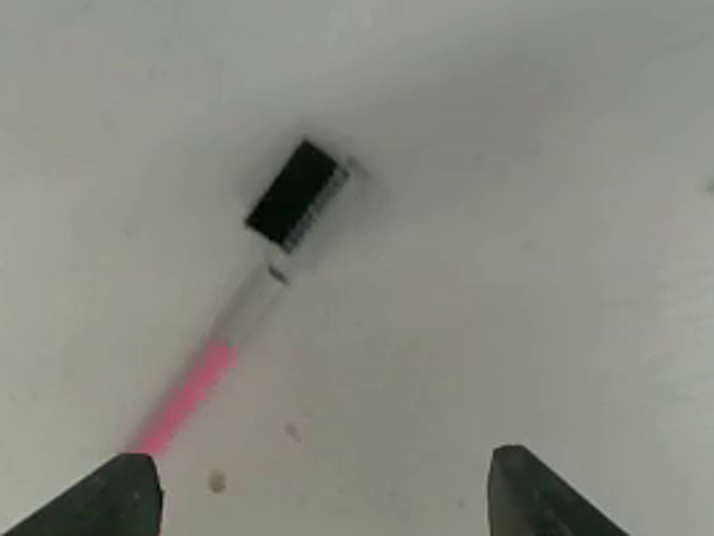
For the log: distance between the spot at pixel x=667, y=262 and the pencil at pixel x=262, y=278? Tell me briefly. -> It's about 9 cm.
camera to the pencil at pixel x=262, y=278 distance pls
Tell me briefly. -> It's roughly 23 cm from the lens.
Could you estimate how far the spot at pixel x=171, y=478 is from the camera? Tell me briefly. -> Approximately 25 cm.
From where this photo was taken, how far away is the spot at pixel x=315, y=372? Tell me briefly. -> Maybe 24 cm.
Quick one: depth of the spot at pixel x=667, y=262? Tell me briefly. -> It's roughly 21 cm from the lens.
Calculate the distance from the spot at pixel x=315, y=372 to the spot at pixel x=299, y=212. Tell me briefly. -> Close to 4 cm.
